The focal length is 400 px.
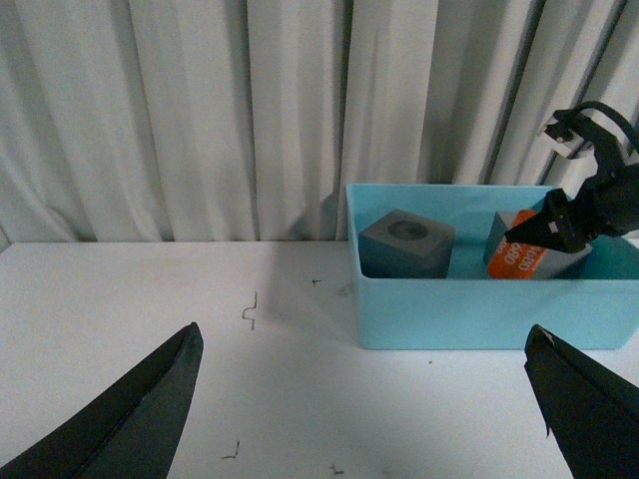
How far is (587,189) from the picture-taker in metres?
0.35

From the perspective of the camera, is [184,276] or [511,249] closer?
[511,249]

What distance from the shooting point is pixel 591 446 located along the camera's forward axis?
0.08m

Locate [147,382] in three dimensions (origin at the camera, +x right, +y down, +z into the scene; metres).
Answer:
(-0.033, 0.027, 0.077)

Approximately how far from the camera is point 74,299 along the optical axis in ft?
1.67

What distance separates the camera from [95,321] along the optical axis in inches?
18.84

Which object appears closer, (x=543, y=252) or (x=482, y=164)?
(x=543, y=252)

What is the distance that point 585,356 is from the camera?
0.09 m

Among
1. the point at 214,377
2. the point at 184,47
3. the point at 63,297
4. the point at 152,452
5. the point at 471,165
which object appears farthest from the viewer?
the point at 471,165

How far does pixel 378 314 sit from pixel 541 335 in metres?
0.32

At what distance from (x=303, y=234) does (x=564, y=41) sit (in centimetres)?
42.3

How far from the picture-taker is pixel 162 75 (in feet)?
1.57

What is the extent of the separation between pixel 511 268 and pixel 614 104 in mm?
268

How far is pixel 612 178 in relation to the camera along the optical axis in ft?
1.07

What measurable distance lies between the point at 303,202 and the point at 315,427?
1.067ft

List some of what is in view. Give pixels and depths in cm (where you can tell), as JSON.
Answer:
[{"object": "orange cylinder", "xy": [522, 258], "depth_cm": 45.6}, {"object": "box", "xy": [479, 309]}]

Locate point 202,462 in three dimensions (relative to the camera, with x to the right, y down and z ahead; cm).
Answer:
(-9.8, 18.3, 33.3)

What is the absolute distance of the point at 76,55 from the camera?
1.509 ft
